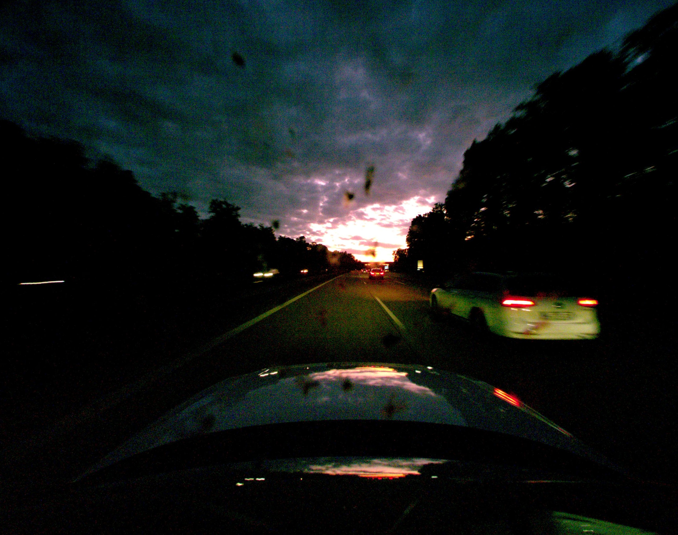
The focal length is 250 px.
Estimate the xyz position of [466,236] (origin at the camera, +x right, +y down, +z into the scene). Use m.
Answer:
(31.19, -7.46, 64.61)

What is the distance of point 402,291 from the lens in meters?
16.0

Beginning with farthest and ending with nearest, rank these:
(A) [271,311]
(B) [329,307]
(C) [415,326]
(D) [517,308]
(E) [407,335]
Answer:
(B) [329,307] > (A) [271,311] > (C) [415,326] > (E) [407,335] > (D) [517,308]

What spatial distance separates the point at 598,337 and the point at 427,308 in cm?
601

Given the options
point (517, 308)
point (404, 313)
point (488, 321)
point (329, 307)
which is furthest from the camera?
point (329, 307)

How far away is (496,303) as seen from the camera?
15.3 ft

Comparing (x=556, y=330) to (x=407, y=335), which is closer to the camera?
(x=556, y=330)

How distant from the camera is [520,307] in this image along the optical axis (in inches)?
160

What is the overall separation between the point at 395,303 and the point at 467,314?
4886 mm

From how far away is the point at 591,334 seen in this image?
322 centimetres

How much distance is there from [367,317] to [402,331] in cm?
201

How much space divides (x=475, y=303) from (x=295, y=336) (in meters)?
3.96

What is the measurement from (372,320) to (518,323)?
373 centimetres

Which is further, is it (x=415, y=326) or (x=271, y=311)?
(x=271, y=311)

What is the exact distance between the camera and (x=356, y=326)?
6.53 metres

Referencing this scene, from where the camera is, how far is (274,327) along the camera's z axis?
21.4 ft

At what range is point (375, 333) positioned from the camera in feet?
18.8

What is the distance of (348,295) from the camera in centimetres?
1412

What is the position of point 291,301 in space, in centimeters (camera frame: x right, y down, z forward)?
(-234, 160, 1146)

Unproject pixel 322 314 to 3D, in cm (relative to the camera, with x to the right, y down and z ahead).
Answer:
(-69, 156, 826)

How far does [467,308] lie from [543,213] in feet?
177

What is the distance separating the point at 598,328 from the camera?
3.21 m

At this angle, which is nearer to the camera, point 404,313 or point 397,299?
point 404,313
